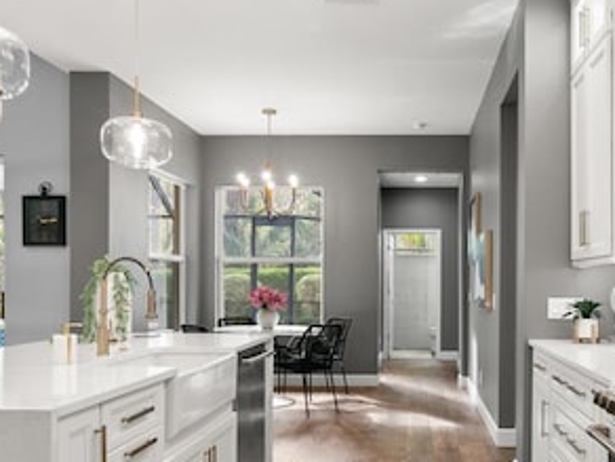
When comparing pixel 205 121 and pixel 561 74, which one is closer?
pixel 561 74

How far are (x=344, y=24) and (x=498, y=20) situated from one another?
1008 mm

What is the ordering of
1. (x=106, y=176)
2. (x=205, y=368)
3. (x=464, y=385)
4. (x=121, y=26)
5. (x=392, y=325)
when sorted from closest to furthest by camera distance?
(x=205, y=368) < (x=121, y=26) < (x=106, y=176) < (x=464, y=385) < (x=392, y=325)

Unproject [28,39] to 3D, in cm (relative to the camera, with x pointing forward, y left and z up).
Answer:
(540, 194, 135)

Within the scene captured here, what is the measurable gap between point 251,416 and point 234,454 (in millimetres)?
334

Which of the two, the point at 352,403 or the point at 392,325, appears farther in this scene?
the point at 392,325

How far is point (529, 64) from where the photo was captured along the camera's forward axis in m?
3.92

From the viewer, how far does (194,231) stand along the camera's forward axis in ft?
27.6

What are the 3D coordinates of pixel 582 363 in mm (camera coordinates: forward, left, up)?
(2602, -1083, -523)

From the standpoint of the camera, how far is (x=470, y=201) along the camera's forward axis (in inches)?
301

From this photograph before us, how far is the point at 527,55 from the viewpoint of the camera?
3.94 m

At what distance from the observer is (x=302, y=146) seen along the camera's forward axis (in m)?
8.31

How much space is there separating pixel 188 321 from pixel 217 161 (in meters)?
1.92

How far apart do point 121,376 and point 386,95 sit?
455cm

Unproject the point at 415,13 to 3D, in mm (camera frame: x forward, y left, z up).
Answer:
(4444, -700, 1369)

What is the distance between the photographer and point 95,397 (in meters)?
2.09

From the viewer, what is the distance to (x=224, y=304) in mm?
8715

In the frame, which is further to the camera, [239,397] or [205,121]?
[205,121]

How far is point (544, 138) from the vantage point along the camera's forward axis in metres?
3.83

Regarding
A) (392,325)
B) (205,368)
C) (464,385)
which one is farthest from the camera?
(392,325)

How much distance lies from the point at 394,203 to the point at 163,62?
5458mm

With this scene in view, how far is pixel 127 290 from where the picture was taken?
10.8 ft

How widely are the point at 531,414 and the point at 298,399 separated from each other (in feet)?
12.6
